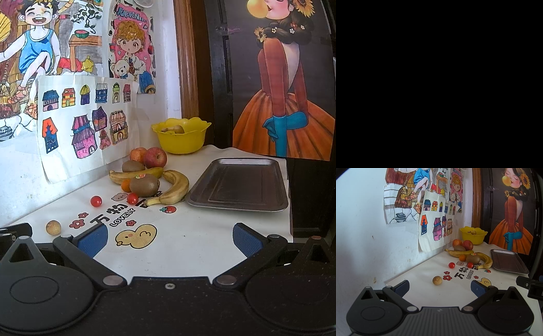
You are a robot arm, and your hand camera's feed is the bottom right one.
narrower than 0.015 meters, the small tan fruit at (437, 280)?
no
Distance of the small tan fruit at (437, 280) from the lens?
approx. 0.279 meters
